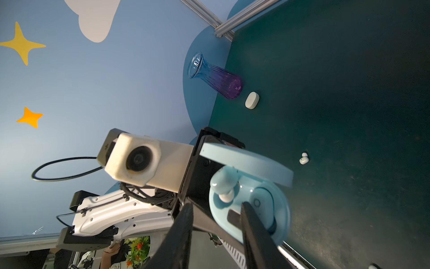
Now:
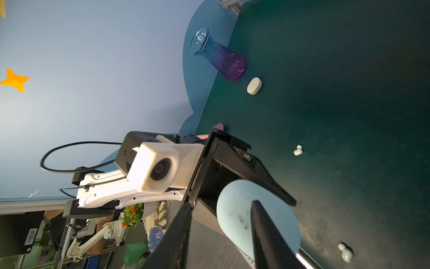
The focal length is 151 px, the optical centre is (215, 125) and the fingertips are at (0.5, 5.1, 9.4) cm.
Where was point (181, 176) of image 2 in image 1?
[168, 175]
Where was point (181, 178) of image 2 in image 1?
[168, 179]
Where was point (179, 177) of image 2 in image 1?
[164, 175]
